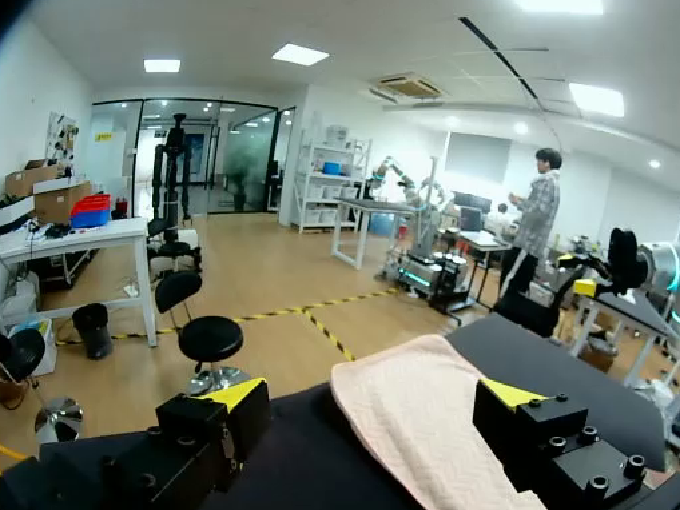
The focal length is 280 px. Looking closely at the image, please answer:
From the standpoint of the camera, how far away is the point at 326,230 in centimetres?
425.0

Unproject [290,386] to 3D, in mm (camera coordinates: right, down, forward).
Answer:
(-259, 651, 1295)

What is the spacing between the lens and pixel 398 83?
2.906 m

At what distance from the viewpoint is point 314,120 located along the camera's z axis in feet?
11.405

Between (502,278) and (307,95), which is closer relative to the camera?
(502,278)

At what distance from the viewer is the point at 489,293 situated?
9.201 feet

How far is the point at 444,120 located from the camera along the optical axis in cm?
381.2

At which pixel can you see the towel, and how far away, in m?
(426, 447), 0.317 m

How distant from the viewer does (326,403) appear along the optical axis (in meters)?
0.392

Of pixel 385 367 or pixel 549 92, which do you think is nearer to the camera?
pixel 385 367

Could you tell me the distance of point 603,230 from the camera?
278.7 cm

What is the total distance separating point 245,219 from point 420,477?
4386mm

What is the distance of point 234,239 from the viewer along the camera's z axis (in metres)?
3.297

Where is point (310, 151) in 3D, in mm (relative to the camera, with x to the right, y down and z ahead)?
(-383, -1297, 3376)

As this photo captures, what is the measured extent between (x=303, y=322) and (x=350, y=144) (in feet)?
8.877

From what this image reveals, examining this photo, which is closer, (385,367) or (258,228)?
(385,367)

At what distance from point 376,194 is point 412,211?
1.130 meters

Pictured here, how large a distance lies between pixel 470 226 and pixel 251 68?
123.06 inches
